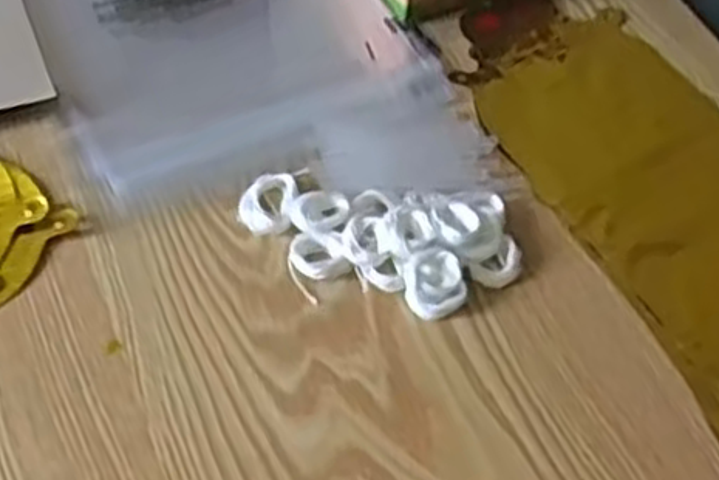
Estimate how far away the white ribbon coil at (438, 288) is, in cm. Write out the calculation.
Endpoints: (434, 245), (434, 321)
Actual size ≈ 3.6 cm
Size in the image = 321 - 245 = 76 px
Focal length ≈ 1010 px
Depth = focal length · actual size / size in the image = 1010 · 3.6 / 76 = 47.8 cm
